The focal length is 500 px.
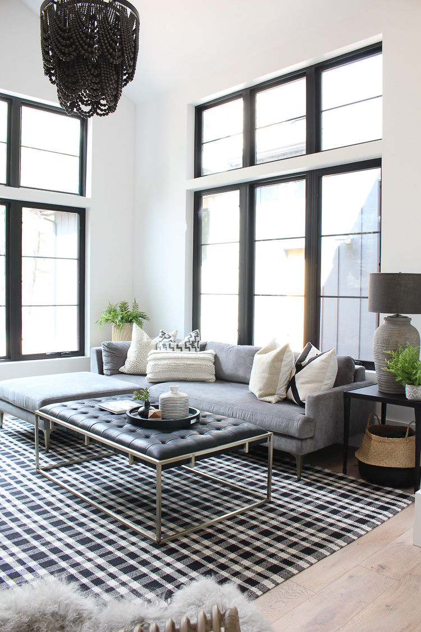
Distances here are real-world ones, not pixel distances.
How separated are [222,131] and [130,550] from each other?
4550 mm

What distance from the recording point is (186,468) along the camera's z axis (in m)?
3.61

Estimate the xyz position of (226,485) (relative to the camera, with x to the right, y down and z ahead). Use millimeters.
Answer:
(105, 1110, 3301)

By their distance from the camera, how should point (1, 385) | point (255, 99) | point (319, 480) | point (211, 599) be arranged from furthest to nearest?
point (255, 99) > point (1, 385) > point (319, 480) > point (211, 599)

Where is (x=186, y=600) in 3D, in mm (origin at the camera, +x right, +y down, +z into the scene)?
(-77, 916, 1623)

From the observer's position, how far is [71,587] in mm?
1761

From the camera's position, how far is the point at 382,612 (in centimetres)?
199

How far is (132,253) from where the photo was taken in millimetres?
6559

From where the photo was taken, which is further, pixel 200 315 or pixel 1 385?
pixel 200 315

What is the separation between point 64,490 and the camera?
3.18 metres

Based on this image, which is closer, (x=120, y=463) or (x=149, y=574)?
(x=149, y=574)

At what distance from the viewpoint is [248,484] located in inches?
131

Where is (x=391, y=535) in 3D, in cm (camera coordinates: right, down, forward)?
(94, 115, 263)

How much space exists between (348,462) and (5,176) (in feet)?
15.1

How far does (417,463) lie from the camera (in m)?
3.18

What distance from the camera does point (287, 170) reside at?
481 cm

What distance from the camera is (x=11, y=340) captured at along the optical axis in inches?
224

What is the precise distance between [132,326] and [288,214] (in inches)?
93.5

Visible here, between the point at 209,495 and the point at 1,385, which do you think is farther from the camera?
the point at 1,385

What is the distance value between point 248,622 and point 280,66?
469 centimetres

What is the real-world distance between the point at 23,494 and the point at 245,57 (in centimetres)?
449

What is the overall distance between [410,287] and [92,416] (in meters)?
2.26

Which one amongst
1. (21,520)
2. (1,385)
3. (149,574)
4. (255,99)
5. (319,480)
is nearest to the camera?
(149,574)
